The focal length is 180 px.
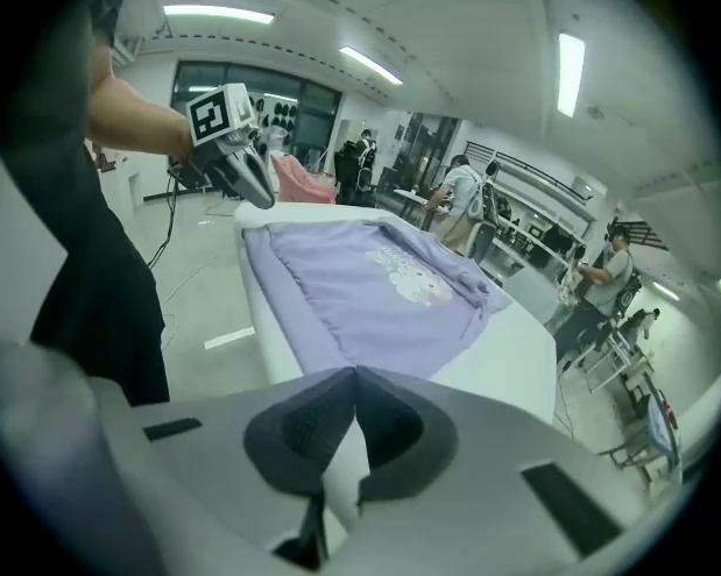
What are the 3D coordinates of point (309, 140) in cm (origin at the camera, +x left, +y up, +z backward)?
(118.2, 347.3, -327.6)

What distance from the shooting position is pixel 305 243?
30.5 centimetres

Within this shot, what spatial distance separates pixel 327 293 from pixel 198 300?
1285 millimetres

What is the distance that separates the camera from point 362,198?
7.256ft

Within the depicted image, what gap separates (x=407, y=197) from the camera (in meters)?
2.034

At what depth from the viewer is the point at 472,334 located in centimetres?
25.4

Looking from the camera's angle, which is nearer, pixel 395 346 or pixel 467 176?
pixel 395 346

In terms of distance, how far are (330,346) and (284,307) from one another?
7.6 cm

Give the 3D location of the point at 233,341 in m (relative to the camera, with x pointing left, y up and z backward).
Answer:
(0.724, -0.313, -0.853)

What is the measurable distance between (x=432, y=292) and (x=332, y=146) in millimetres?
4801

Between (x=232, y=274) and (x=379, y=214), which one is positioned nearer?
(x=379, y=214)

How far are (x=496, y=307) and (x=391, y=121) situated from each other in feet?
19.071

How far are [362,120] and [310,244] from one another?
5080 mm

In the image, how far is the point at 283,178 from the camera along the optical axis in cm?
139.8

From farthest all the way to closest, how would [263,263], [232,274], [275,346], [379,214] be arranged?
1. [232,274]
2. [379,214]
3. [263,263]
4. [275,346]

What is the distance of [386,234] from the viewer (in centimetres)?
47.4

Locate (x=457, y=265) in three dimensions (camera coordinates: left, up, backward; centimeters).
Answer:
(-21.1, 4.7, -35.6)

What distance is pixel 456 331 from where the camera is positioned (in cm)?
25.1

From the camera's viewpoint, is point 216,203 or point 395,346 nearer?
point 395,346

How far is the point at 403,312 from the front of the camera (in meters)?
0.254

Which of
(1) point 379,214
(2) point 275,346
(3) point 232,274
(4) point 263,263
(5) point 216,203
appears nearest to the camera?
(2) point 275,346

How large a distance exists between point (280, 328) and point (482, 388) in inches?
10.54

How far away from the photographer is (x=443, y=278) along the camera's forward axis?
368 millimetres
